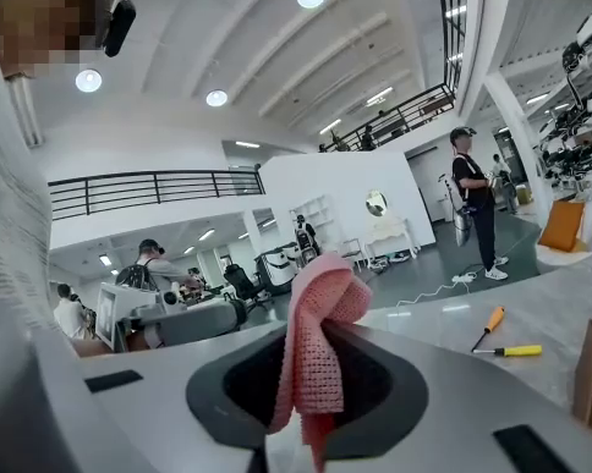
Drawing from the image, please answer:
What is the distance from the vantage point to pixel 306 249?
160.10 inches

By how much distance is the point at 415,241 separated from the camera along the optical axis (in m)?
3.368

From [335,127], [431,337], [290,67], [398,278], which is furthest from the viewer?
[335,127]

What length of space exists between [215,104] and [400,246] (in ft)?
18.124

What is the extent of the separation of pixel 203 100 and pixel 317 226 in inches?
208.98

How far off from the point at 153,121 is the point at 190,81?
1.501 metres

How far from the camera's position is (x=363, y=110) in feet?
22.759

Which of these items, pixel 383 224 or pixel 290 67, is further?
pixel 290 67

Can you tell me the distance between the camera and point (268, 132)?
6643mm

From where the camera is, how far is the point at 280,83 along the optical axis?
508.0cm

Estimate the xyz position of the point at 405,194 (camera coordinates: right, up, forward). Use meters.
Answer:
(2.254, 0.855, 3.364)

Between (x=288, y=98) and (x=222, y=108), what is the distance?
2350 mm

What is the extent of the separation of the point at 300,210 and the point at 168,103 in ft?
16.104

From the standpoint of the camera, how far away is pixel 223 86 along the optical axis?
14.559 ft

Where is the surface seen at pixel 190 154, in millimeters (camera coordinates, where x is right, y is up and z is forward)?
(-2857, 2149, 4352)

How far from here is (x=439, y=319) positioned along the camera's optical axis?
0.434m

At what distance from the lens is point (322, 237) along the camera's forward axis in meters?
4.646

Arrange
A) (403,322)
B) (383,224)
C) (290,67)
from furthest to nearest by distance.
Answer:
(290,67) > (383,224) > (403,322)

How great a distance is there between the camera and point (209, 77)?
155.53 inches

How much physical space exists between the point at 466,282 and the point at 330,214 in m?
3.237

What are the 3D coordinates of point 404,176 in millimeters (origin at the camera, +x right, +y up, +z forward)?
(2224, 1238, 3314)

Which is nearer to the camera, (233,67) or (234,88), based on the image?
(233,67)

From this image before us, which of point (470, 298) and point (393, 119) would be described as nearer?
point (470, 298)
